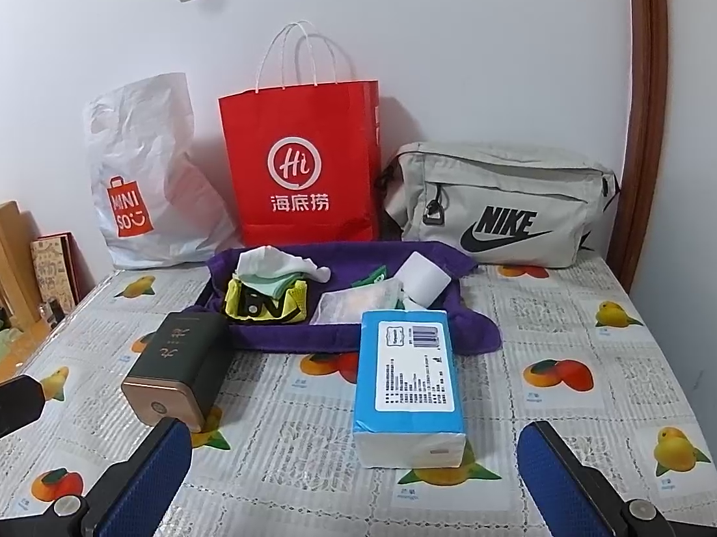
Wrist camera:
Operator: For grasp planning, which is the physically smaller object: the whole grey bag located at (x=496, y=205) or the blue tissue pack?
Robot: blue tissue pack
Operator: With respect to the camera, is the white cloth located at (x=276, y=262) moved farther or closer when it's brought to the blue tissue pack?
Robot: closer
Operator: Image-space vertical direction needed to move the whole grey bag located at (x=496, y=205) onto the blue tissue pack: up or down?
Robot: down
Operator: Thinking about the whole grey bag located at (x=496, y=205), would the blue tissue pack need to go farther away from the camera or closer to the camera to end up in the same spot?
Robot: farther
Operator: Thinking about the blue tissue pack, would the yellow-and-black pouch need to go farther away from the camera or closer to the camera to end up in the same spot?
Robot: closer
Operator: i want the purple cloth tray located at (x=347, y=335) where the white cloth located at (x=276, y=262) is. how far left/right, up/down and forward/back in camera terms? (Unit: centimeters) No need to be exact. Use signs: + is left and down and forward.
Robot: (9, -9, 7)
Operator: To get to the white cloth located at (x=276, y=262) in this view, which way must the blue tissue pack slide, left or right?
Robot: left
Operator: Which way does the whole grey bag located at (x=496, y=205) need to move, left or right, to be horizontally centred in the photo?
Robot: left
